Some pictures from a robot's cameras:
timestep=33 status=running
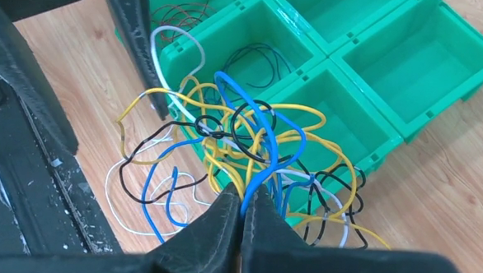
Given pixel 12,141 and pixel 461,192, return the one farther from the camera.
pixel 12,141

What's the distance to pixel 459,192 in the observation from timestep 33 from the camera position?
15.2 inches

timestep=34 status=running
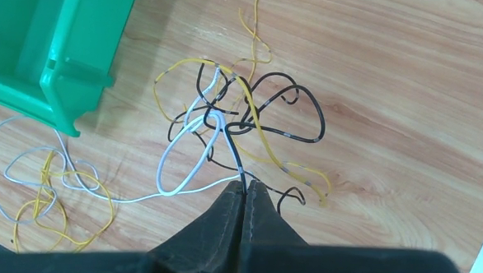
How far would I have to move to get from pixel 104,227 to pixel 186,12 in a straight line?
8.5 inches

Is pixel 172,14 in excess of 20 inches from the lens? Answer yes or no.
no

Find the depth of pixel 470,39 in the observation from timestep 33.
15.9 inches

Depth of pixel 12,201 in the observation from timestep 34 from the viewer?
14.5 inches

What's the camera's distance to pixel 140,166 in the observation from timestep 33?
18.3 inches

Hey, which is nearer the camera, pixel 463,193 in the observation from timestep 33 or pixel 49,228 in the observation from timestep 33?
pixel 463,193 in the observation from timestep 33

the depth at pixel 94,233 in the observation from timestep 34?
13.6 inches

